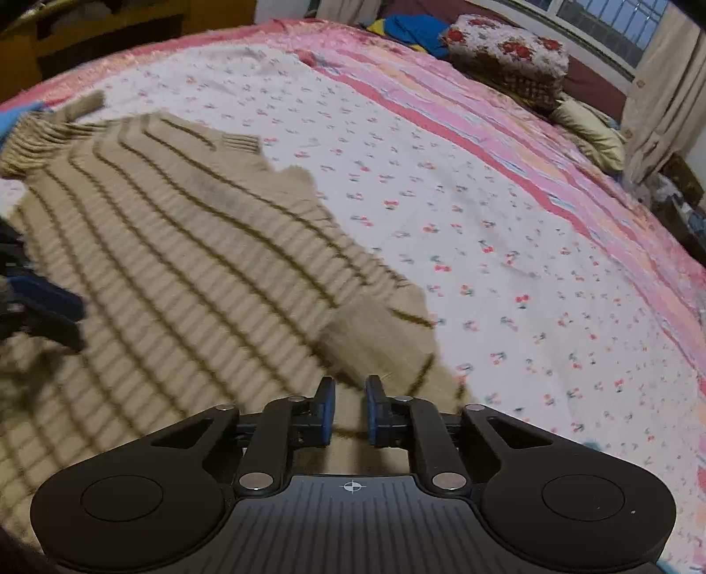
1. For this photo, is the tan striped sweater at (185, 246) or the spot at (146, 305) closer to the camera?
spot at (146, 305)
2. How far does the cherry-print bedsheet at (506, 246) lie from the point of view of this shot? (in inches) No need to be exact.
13
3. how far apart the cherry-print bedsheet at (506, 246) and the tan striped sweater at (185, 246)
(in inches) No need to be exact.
12
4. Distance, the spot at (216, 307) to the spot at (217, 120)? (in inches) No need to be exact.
11
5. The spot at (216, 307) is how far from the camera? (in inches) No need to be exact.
7
